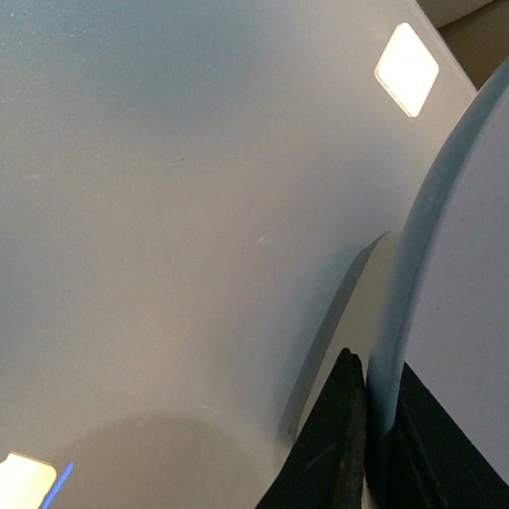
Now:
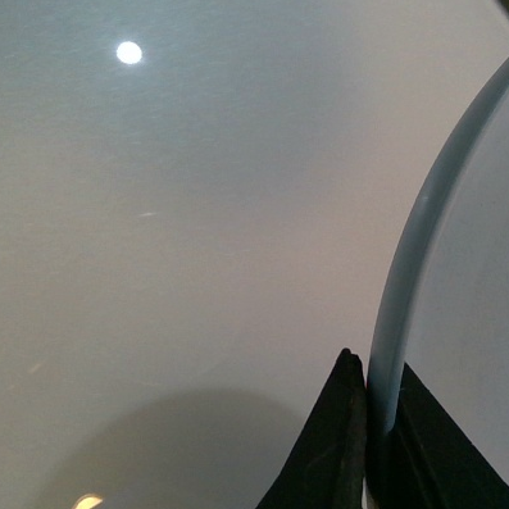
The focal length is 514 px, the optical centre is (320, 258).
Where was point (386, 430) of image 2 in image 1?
on the gripper
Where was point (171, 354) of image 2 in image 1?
out of view
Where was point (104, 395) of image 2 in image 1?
out of view
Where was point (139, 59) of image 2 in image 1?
out of view
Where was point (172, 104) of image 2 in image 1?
out of view
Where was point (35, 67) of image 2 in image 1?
out of view
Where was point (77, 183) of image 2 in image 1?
out of view
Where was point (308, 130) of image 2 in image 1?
out of view
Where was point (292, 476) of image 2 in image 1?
on the gripper
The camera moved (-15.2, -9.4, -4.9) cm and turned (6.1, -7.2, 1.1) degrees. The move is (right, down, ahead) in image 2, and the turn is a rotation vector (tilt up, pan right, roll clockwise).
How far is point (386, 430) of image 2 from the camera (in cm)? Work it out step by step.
In image 1: it moves with the camera, so can't triangulate
Depth ≈ 8.0 cm
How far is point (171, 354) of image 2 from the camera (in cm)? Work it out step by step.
In image 1: out of view, so can't triangulate
Depth ≈ 32.7 cm
